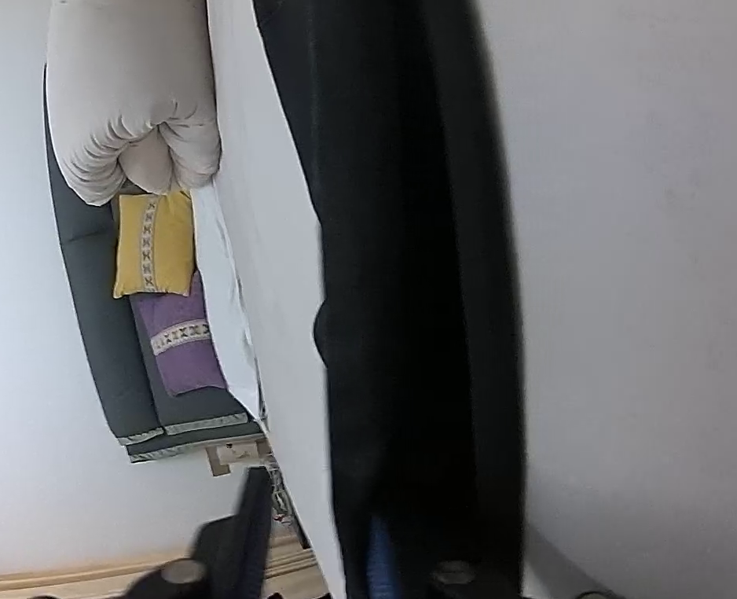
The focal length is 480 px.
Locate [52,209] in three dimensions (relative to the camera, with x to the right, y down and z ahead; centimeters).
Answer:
(-137.0, -43.5, 180.6)

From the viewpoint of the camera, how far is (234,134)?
767mm

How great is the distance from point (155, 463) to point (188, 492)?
0.738ft

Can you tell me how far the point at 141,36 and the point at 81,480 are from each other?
2067 mm

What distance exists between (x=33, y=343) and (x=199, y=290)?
948mm

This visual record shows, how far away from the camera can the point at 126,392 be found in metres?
1.910

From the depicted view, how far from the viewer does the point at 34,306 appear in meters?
1.817

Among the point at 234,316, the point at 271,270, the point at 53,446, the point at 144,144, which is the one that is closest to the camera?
the point at 271,270

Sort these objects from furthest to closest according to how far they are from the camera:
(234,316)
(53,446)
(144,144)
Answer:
(53,446) → (234,316) → (144,144)

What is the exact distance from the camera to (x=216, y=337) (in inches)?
64.01

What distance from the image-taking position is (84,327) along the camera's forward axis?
1.824 metres

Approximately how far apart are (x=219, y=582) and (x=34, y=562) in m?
2.838

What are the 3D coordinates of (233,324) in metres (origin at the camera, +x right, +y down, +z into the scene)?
(-0.430, 0.077, 1.526)

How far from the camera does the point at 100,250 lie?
5.896 feet

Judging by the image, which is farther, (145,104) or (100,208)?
(100,208)

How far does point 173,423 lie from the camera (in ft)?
6.542

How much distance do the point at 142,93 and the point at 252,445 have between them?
173.9cm

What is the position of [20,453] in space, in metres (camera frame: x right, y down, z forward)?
(-1.678, 0.720, 1.839)

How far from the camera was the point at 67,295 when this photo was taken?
187.3 centimetres

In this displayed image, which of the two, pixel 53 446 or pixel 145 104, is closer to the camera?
pixel 145 104

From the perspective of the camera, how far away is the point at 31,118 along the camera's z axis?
5.621 ft

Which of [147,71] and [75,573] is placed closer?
[147,71]

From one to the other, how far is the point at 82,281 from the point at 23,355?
49.9 centimetres
